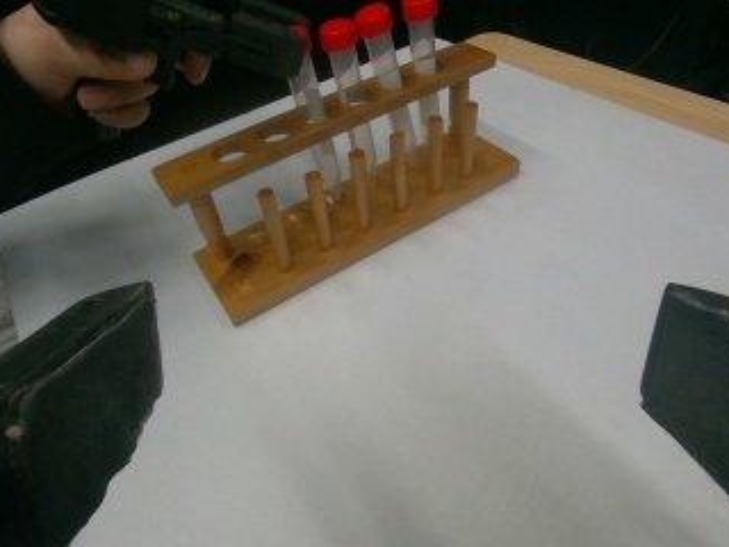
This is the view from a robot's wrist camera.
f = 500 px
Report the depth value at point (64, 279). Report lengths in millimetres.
The camera is 352 millimetres from point (64, 279).
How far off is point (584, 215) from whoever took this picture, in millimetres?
Maybe 344 millimetres.
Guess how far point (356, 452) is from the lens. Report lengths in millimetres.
I'd estimate 241 millimetres.
